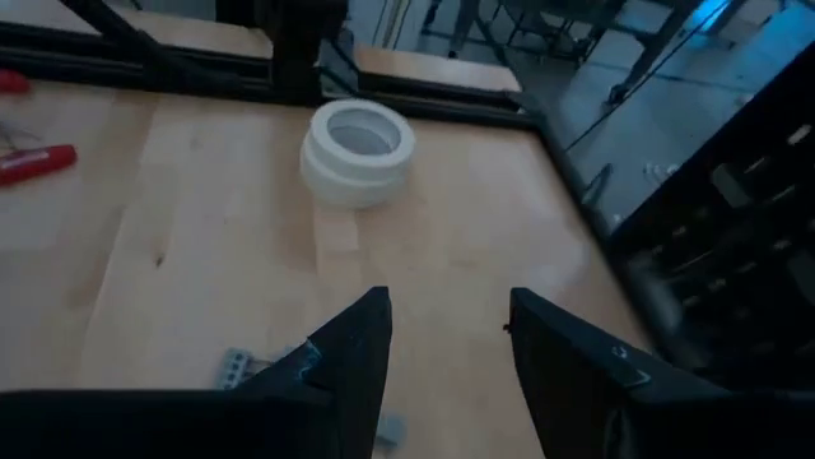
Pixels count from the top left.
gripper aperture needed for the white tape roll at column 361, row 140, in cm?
Somewhere near 10.7 cm.
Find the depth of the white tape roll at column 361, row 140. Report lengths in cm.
48.3 cm or so.
